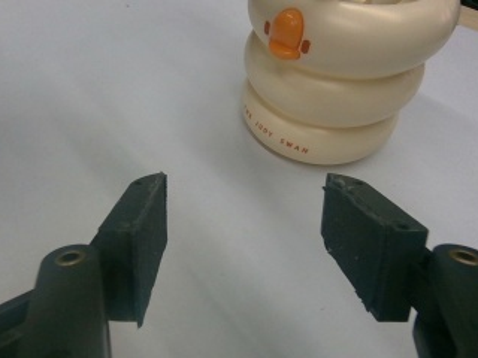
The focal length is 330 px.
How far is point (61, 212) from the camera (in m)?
0.19
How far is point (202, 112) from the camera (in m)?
0.24
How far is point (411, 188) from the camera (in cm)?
19.7
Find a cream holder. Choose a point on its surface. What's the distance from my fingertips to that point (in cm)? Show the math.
Where the fingertips would meet: at (241, 203), depth ≈ 11.2 cm
Cream holder: at (338, 54), depth ≈ 14.1 cm
Forward = object depth − fingertip depth = 14.1 − 11.2 = 2.9 cm
Right of the fingertips ≈ 4.5 cm
Down from the fingertips ≈ -6.3 cm
Total distance = √(forward² + right² + down²) = √(2.9² + 4.5² + (-6.3)²) = 8.3 cm
